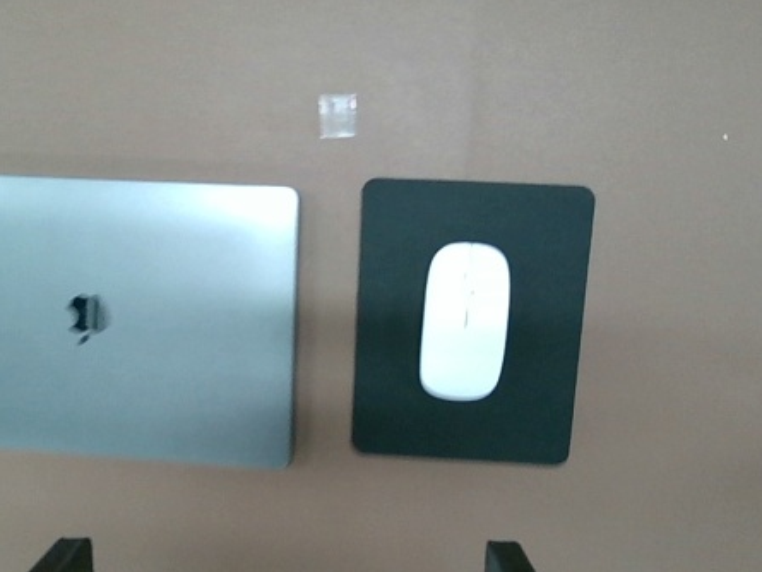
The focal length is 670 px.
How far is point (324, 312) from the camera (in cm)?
49.2
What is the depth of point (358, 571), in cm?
52.6
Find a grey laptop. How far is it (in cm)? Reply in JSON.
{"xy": [89, 315], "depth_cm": 49.6}
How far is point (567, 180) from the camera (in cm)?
46.2
